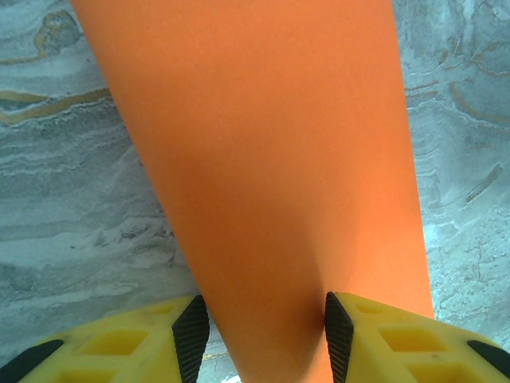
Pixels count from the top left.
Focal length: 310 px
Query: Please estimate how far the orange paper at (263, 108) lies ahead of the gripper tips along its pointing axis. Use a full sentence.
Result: Moving straight along its axis, the tool tip reaches the level of the orange paper at (263, 108) after 0.016 m.
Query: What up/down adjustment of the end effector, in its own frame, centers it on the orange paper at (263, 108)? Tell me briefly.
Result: Shift 0.056 m up.
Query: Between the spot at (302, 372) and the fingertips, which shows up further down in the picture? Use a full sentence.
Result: In the picture, the spot at (302, 372) appears further down.
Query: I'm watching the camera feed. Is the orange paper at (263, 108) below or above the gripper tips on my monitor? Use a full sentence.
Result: In the picture, the orange paper at (263, 108) is above the gripper tips.
